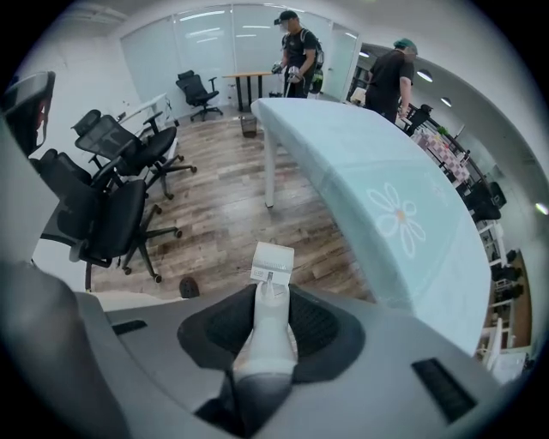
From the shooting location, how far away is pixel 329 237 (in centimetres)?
96.3

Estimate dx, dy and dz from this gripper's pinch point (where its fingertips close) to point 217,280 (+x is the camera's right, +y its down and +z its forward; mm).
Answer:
(-374, 336, 680)

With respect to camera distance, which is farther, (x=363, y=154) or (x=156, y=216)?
(x=156, y=216)

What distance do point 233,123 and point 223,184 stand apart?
1.416m

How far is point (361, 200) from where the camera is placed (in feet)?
0.627

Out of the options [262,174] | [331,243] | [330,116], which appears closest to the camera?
[330,116]

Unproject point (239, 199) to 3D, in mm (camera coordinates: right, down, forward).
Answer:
(-297, -202, 1079)

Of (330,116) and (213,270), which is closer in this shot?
(330,116)

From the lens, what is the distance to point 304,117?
1.089 feet

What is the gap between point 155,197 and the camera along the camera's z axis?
105.6cm

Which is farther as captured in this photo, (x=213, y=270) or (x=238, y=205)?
(x=238, y=205)

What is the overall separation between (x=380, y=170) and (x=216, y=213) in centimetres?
105.4

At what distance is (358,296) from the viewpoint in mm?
769

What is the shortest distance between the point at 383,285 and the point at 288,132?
1.348 feet

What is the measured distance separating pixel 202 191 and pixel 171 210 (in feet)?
1.107

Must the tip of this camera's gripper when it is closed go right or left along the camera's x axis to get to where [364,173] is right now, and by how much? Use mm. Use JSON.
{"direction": "right", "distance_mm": 193}

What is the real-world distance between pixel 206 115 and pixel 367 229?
3241 mm

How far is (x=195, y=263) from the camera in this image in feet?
2.698

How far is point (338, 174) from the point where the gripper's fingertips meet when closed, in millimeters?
221

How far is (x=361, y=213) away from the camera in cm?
18.9

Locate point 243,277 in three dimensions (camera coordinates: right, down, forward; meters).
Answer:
(-0.206, 0.361, 0.808)

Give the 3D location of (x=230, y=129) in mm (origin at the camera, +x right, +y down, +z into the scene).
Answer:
(-673, -1438, 1670)

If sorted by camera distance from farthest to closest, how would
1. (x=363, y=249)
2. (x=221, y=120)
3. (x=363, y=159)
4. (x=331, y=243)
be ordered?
(x=221, y=120) → (x=331, y=243) → (x=363, y=159) → (x=363, y=249)

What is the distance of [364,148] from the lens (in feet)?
0.899

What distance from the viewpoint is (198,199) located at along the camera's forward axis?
1.062 m

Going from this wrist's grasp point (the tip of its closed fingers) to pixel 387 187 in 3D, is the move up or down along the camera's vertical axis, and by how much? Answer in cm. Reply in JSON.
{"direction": "up", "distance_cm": 12.7}

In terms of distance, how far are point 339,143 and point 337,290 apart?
891 mm
